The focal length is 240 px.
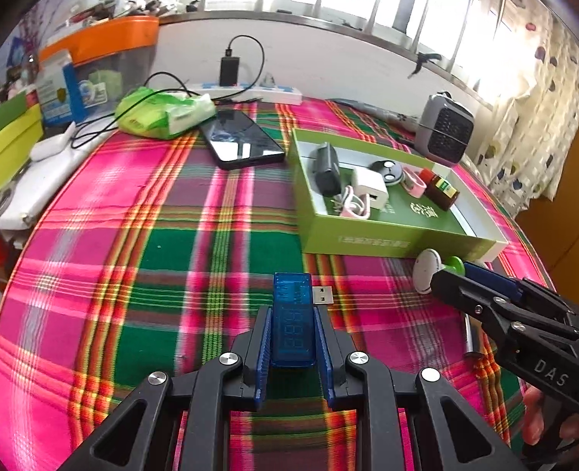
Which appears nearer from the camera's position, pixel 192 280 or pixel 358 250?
pixel 192 280

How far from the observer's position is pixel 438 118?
313mm

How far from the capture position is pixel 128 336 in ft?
0.326

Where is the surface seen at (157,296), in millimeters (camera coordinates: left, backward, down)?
(78, -121, 34)

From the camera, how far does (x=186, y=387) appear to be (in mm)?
63

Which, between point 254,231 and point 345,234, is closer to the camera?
point 345,234

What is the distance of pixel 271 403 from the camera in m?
0.093

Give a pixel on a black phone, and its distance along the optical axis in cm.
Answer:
[241, 140], 24.8 cm

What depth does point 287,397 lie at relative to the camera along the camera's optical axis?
0.096m

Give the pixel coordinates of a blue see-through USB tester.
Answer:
[293,325]

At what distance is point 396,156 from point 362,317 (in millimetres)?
214

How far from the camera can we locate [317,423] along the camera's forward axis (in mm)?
88

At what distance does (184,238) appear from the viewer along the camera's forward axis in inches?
6.03

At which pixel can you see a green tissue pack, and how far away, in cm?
[164, 113], 22.0 cm

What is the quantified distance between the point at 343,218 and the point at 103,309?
0.158 metres

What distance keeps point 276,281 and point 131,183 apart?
6.77 inches

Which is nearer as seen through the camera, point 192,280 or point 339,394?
point 339,394

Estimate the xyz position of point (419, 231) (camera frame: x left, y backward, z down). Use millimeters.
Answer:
(-93, -151, -4)

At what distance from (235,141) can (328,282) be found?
188 millimetres

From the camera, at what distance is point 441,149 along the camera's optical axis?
0.349m
